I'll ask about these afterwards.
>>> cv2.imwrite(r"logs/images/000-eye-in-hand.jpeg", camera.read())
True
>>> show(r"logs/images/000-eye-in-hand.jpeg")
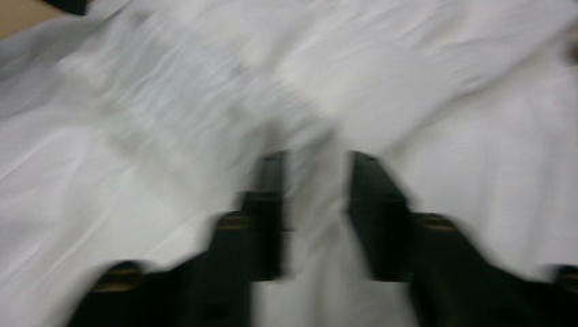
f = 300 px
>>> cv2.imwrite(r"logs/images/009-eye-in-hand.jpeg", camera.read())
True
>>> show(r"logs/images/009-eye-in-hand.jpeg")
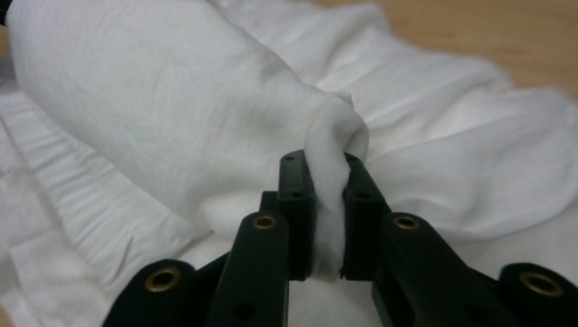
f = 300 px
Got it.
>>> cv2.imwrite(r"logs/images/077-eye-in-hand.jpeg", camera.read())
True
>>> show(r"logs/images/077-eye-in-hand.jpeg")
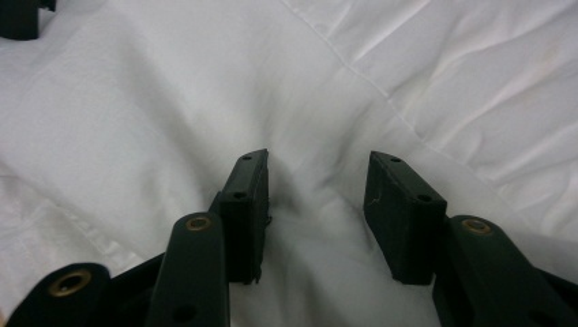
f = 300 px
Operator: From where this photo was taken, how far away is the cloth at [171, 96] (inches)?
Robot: 6.8
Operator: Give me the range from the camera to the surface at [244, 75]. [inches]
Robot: 6.8
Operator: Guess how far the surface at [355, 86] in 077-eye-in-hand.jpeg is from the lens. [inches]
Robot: 6.4
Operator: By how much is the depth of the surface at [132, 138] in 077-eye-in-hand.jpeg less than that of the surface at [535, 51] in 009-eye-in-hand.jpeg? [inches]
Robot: 1.9
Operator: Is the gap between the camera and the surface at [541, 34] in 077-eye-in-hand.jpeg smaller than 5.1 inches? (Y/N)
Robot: N
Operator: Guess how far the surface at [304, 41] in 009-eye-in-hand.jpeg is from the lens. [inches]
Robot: 9.1
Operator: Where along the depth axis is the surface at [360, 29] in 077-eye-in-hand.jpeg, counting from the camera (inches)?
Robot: 6.8
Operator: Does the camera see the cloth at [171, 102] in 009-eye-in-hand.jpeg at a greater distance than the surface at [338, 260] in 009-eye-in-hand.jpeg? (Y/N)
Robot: Y
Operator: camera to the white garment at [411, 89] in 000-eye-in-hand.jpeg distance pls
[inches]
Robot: 9.4
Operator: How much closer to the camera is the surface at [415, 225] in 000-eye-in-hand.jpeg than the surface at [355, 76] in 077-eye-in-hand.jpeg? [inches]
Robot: 3.6
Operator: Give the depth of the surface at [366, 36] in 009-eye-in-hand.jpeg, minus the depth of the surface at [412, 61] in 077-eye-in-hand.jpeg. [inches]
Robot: 2.7
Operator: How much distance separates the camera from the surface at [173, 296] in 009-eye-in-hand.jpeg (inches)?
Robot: 2.1
